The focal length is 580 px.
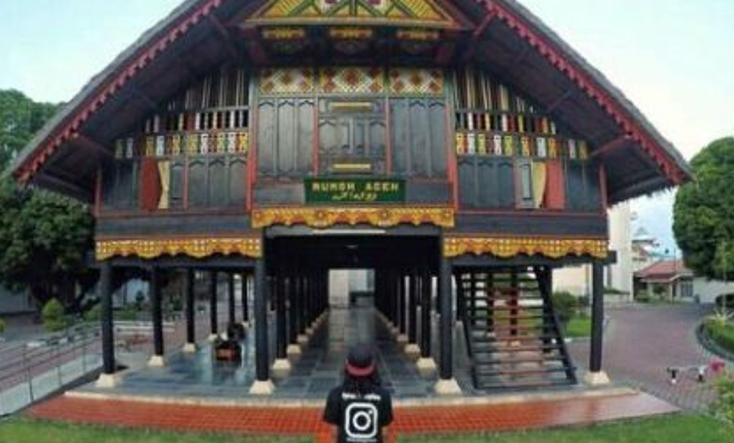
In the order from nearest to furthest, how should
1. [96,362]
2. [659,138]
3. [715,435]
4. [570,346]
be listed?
[715,435] < [659,138] < [96,362] < [570,346]

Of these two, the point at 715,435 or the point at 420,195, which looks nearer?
the point at 715,435

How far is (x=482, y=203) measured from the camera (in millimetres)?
12349

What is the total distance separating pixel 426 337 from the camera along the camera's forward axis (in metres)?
16.0

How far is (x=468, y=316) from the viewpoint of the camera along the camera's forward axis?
13.6 metres

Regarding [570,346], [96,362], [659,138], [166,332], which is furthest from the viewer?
[166,332]

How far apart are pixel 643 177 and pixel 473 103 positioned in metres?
4.51

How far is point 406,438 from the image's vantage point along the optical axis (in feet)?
31.3

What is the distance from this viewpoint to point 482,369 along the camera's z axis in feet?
43.7

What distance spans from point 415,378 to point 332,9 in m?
8.53

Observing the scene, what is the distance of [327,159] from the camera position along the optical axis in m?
12.0

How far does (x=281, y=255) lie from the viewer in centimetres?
1592

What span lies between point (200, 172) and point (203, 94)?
5.96 ft

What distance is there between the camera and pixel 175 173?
1247 centimetres

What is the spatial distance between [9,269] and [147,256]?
21.6 meters

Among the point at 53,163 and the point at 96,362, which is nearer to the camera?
the point at 53,163

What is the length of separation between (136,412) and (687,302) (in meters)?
52.9

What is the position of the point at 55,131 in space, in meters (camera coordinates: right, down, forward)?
(-6.25, -1.81, 11.36)

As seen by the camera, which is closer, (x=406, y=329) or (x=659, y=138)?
(x=659, y=138)

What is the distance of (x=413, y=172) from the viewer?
1208 centimetres

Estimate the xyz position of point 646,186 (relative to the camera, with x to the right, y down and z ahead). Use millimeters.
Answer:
(6642, -852, 13893)

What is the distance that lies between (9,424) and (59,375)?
4279mm

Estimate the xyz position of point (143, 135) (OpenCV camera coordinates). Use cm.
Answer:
(-503, -195, 1280)
